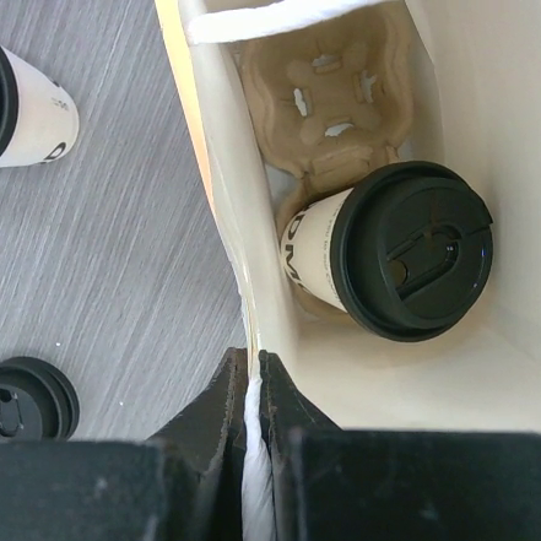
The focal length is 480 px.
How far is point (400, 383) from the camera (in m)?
0.249
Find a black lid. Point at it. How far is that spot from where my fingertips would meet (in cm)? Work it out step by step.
Where the fingertips would meet: at (252, 356), depth: about 14.9 cm
Black lid: at (411, 244), depth: about 22.2 cm
Ahead = object depth - fingertip depth = 22.2 - 14.9 = 7.3 cm
Right of the fingertips: about 7.2 cm
Down from the fingertips: about -4.2 cm
Distance = sqrt(ahead^2 + right^2 + down^2) = sqrt(7.3^2 + 7.2^2 + (-4.2)^2) = 11.1 cm
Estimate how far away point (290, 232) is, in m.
0.306
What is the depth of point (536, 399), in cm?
20.6
